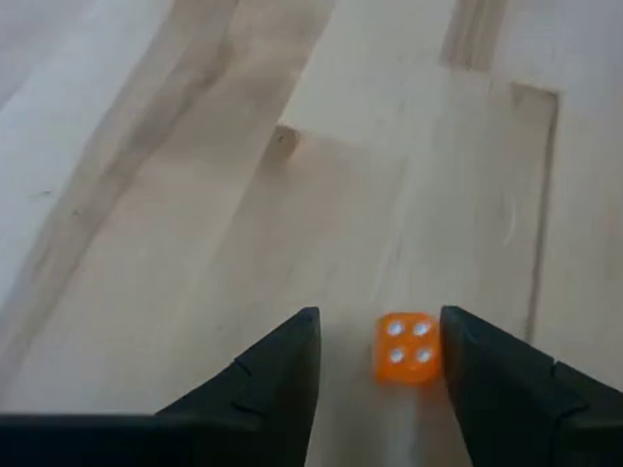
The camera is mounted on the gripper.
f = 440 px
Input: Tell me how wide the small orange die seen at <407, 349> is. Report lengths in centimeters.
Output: Something like 1.6 cm.
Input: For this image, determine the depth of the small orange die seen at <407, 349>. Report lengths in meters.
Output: 0.104 m, roughly.
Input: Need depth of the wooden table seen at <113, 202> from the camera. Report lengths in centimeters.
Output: Somewhere near 12.7 cm.
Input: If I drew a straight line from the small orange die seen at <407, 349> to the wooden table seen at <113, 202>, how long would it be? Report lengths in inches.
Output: They're about 3.7 in apart.
